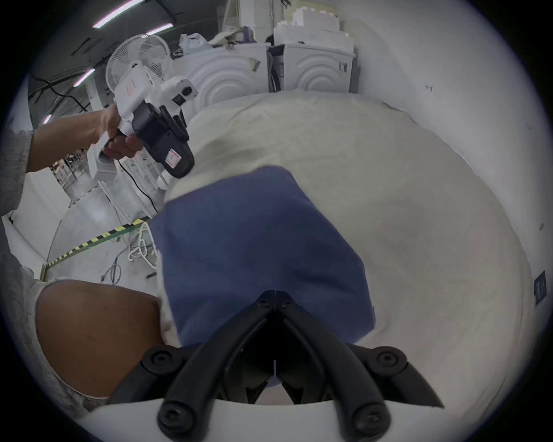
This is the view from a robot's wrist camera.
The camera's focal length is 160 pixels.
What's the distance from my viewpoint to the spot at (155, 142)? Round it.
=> 14 cm.
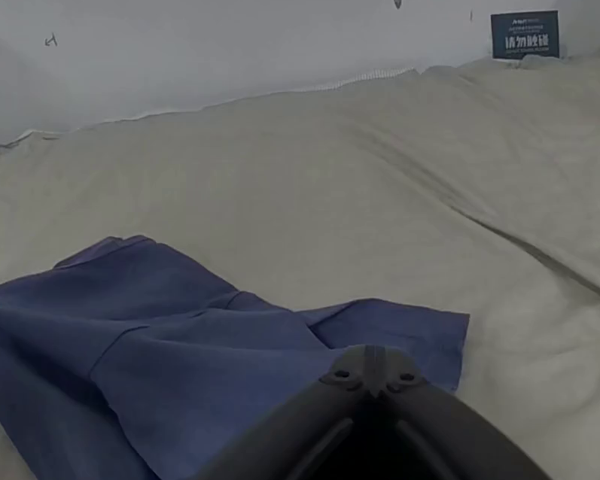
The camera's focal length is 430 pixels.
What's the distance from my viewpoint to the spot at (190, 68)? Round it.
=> 102 cm.
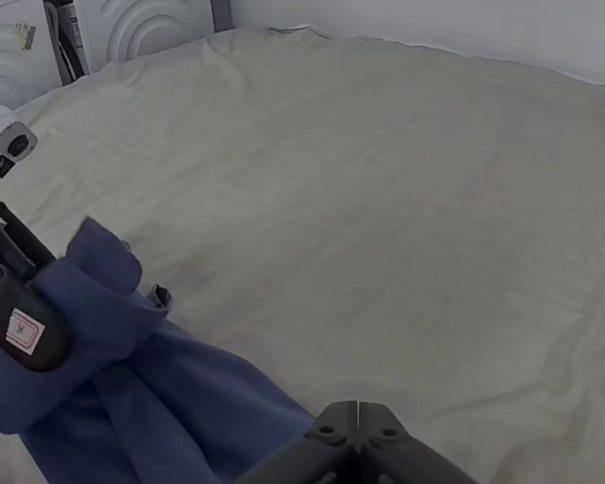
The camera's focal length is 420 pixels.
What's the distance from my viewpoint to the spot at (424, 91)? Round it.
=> 67 cm.
